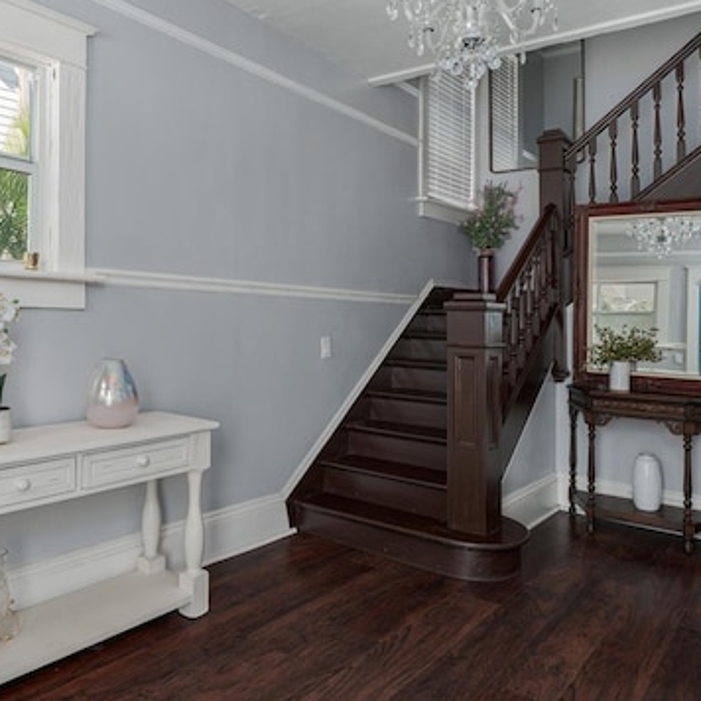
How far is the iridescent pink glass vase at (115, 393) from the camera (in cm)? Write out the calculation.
Edges: (112, 358), (112, 429)
Actual size ≈ 28.5 cm
Size in the image = 429 − 358 = 71 px
Focal length ≈ 650 px
Distance = focal length × actual size / size in the image = 650 × 28.5 / 71 = 260.9 cm
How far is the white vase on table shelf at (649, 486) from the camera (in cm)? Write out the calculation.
Edges: (647, 452), (646, 512)
Actual size ≈ 37.7 cm
Size in the image = √((647 − 646)² + (512 − 452)²) = 60 px
Distance = focal length × actual size / size in the image = 650 × 37.7 / 60 = 408.4 cm
